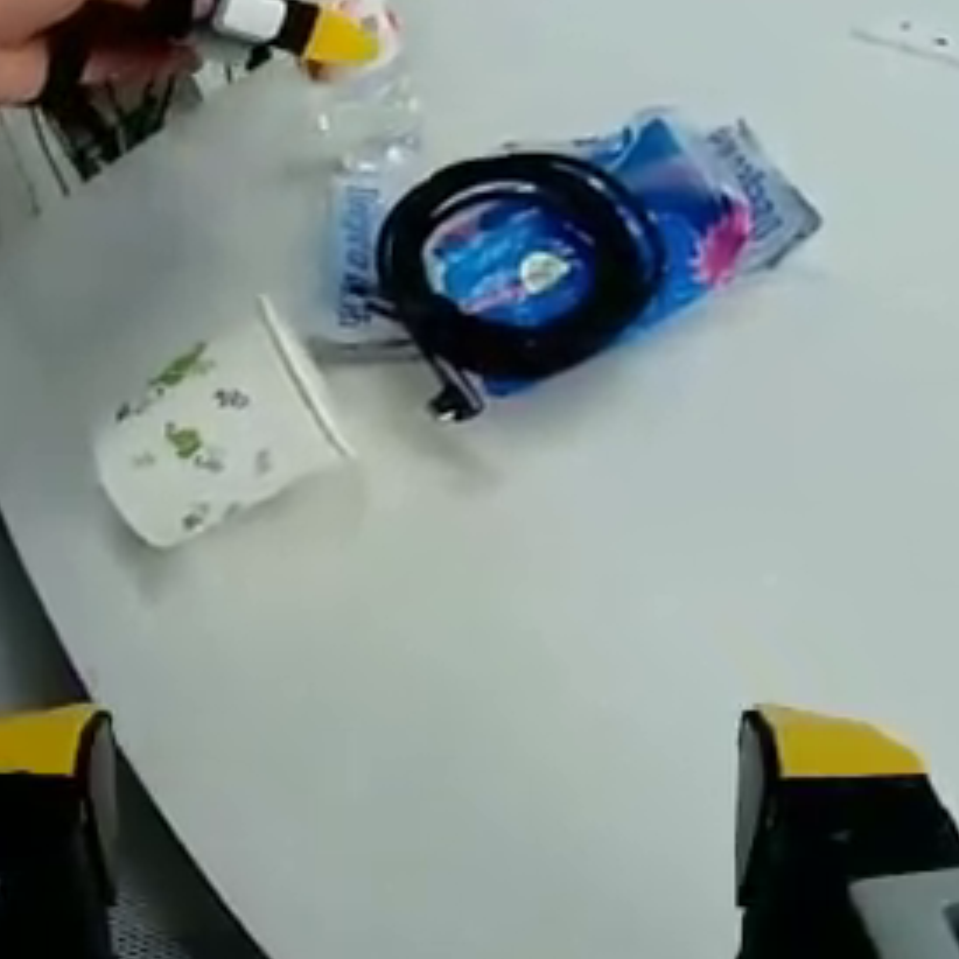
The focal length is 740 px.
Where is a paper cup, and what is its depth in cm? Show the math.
Position in the image: (197, 446)
Edge pixels: (171, 359), (248, 504)
Size in the image = √((248 − 171)² + (504 − 359)²) = 164 px
Physical size ≈ 5.6 cm
Depth = focal length × physical size ÷ size in the image = 740 × 5.6 ÷ 164 = 25.3 cm
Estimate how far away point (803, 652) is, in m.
0.175
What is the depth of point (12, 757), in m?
0.078
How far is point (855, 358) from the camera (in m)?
0.234
